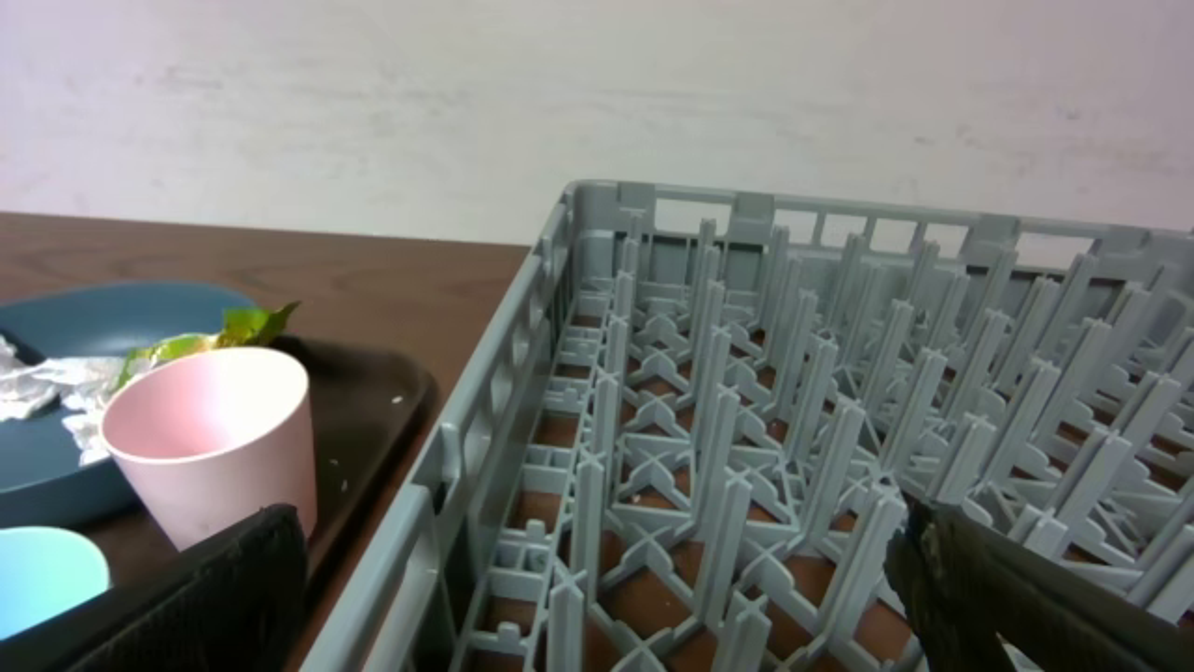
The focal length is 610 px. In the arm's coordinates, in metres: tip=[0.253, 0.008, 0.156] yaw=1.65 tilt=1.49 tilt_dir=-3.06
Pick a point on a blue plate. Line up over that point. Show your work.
Blue plate: pixel (101, 320)
Where the gripper would land: below the picture
Gap right in the picture ≈ -0.324 m
Gap up in the picture ≈ 0.281 m
Picture right, in the arm's axes = (cos(yaw), sin(yaw)) = (cos(1.65), sin(1.65)) = (-0.079, 0.997)
Picture up, in the arm's axes = (-sin(yaw), cos(yaw)) = (-0.997, -0.079)
Move = gap right × picture right + gap up × picture up = -0.324 × (-0.079, 0.997) + 0.281 × (-0.997, -0.079) = (-0.255, -0.345) m
Target = tip + move = (0.253, 0.008) + (-0.255, -0.345) = (-0.002, -0.337) m
Length of the move = √((-0.255)² + (-0.345)²) = 0.429 m
Lined up before moving (within 0.02 m)? 0.429 ≥ 0.02, so no
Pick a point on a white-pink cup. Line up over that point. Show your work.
White-pink cup: pixel (206, 430)
Where the gripper would land: below the picture
Gap right in the picture ≈ -0.175 m
Gap up in the picture ≈ 0.150 m
Picture right, in the arm's axes = (cos(yaw), sin(yaw)) = (cos(1.65), sin(1.65)) = (-0.079, 0.997)
Picture up, in the arm's axes = (-sin(yaw), cos(yaw)) = (-0.997, -0.079)
Move = gap right × picture right + gap up × picture up = -0.175 × (-0.079, 0.997) + 0.150 × (-0.997, -0.079) = (-0.136, -0.186) m
Target = tip + move = (0.253, 0.008) + (-0.136, -0.186) = (0.117, -0.178) m
Length of the move = √((-0.136)² + (-0.186)²) = 0.230 m
Lined up before moving (within 0.02 m)? 0.230 ≥ 0.02, so no
